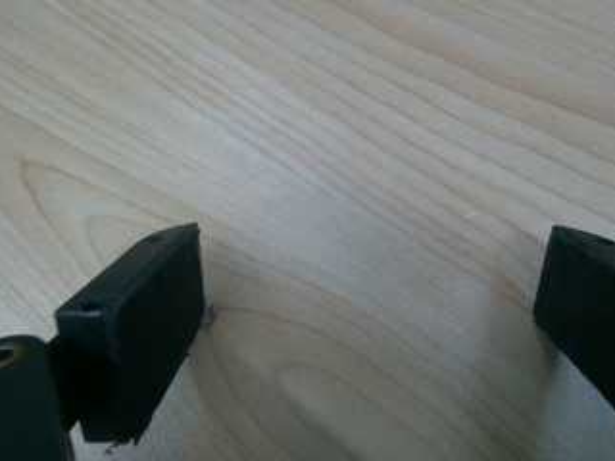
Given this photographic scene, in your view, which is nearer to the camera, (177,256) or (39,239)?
(177,256)

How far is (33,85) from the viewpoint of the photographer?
142 mm

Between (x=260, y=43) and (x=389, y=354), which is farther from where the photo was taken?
(x=260, y=43)

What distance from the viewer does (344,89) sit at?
0.445 ft

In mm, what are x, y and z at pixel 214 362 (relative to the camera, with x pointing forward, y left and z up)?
(98, 21, -31)

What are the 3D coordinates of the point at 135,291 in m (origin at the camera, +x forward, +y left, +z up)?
(0.066, 0.027, -0.009)

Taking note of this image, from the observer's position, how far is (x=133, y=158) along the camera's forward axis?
0.414 feet

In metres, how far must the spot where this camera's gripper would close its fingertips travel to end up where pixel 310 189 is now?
0.023

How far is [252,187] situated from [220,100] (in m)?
0.036

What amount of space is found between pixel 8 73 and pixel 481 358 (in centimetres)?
17.1

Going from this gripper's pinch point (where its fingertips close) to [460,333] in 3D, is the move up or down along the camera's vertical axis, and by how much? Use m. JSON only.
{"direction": "down", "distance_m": 0.018}

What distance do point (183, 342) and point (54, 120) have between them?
0.094 meters

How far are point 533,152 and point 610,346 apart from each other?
0.230 feet

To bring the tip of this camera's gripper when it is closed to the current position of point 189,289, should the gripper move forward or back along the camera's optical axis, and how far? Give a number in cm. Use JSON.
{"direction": "back", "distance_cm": 2.7}

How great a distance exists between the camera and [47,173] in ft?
0.410

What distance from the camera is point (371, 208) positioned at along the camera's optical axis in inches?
4.50

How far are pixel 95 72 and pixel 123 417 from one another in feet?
0.402

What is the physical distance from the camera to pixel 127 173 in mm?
124

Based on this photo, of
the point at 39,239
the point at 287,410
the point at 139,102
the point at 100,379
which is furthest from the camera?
the point at 139,102

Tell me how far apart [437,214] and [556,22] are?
97 mm

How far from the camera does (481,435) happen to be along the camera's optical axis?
3.44 inches

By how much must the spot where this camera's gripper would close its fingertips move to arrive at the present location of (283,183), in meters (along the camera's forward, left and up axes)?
(0.008, 0.021, 0.020)

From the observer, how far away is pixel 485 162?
12.0 cm

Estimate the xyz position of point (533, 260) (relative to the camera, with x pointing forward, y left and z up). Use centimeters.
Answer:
(10.5, -5.8, -0.8)

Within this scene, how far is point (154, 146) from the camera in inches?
5.04

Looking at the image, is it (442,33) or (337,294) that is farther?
(442,33)

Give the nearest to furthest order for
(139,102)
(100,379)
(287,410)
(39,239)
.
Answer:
1. (100,379)
2. (287,410)
3. (39,239)
4. (139,102)
